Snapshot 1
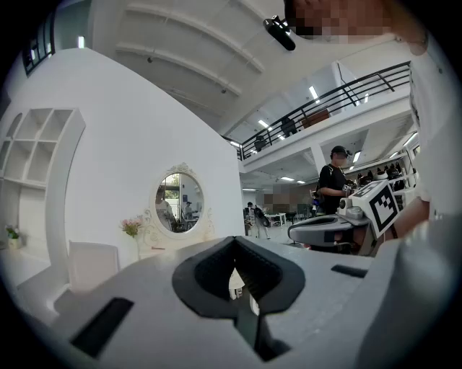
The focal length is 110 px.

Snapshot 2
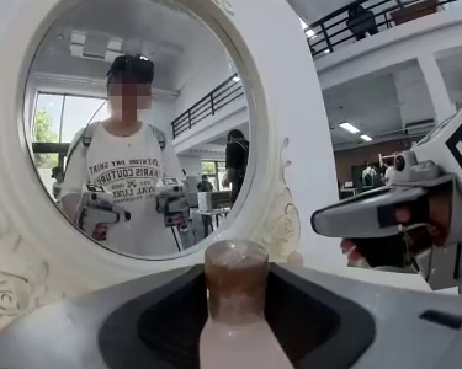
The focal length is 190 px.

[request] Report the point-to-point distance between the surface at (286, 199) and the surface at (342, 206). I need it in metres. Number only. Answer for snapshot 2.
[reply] 0.30
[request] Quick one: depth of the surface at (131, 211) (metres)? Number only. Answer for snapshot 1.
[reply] 0.68
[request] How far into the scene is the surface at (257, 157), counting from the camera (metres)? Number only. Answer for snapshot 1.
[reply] 3.53
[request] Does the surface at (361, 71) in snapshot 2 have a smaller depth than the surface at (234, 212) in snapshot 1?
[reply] Nope
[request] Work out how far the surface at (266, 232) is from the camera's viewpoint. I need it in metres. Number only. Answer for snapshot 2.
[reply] 0.41
